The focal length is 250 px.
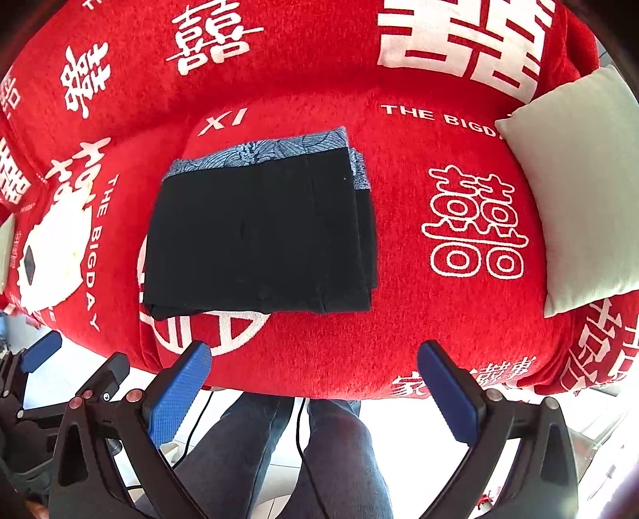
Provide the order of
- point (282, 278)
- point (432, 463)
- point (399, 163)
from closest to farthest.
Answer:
point (282, 278)
point (399, 163)
point (432, 463)

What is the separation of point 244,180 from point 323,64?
0.834 ft

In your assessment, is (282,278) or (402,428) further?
(402,428)

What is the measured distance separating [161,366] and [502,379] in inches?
22.99

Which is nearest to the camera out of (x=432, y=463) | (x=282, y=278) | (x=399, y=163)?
(x=282, y=278)

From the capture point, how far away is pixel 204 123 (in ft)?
1.284

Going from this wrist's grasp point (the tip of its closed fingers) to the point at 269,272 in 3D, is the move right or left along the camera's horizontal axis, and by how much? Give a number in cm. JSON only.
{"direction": "left", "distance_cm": 4.1}

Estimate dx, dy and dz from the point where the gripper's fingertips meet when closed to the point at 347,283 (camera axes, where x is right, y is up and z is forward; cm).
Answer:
(2.8, 2.6, 7.9)

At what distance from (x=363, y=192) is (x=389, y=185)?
0.283 ft

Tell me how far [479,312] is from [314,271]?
8.90 inches

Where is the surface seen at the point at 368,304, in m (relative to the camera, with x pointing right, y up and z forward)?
(0.048, -0.029, 0.208)

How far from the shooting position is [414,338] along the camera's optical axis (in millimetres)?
274

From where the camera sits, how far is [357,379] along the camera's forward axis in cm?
28.9

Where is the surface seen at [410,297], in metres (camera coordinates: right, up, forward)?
(0.115, -0.031, 0.275)

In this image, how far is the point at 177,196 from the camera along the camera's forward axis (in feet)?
0.830

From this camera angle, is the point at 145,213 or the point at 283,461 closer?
the point at 145,213

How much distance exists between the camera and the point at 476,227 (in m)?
0.276

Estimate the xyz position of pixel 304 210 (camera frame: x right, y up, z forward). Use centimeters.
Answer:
(-0.8, 5.8, 23.2)

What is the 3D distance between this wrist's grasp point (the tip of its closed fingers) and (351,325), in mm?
160

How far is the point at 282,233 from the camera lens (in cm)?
23.1

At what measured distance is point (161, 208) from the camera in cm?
25.5

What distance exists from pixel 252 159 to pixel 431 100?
1.122 feet

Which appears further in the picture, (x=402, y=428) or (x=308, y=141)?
(x=402, y=428)

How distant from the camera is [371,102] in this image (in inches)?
13.24

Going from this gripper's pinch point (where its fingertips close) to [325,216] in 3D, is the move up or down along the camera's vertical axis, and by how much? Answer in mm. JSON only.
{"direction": "up", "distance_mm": 88}

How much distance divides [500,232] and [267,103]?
1.438 feet

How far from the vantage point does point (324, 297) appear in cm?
21.0
